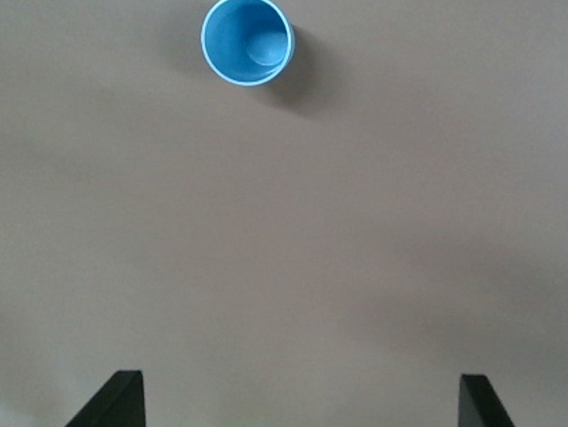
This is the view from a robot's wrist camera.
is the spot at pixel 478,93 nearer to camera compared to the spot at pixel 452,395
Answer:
Yes.
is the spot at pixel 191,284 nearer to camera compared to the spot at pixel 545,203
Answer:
No.
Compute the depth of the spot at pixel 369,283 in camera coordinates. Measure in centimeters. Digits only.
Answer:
62.4
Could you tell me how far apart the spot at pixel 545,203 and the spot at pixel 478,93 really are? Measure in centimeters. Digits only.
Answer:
14.5
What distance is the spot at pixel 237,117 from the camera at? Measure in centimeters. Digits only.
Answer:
59.2
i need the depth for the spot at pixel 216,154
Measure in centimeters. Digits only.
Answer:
60.7
